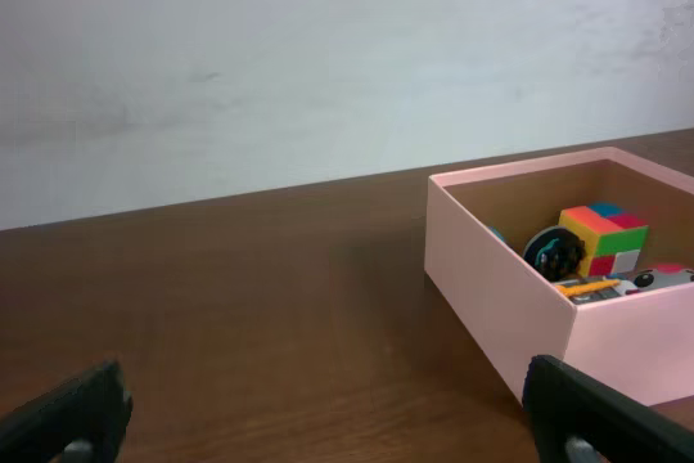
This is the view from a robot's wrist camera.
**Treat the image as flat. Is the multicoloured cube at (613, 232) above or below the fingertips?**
above

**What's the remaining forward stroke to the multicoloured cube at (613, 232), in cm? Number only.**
25.4

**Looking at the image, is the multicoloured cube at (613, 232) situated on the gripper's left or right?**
right

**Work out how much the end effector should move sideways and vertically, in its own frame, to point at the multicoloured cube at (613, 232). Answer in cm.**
right by 24.8; down by 8.7

